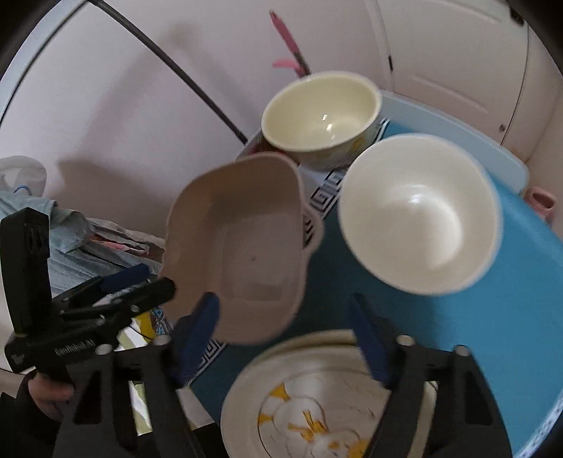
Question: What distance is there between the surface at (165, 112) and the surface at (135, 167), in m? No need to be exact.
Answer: approx 0.16 m

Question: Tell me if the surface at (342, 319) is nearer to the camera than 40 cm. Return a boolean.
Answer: True

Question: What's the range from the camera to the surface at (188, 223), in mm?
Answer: That's 199 mm.

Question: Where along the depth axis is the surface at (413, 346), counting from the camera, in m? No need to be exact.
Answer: About 0.07 m.

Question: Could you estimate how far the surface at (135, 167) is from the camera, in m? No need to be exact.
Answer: Estimated at 0.44 m.

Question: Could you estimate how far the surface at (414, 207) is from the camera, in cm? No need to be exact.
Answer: The surface at (414, 207) sits about 15 cm away.

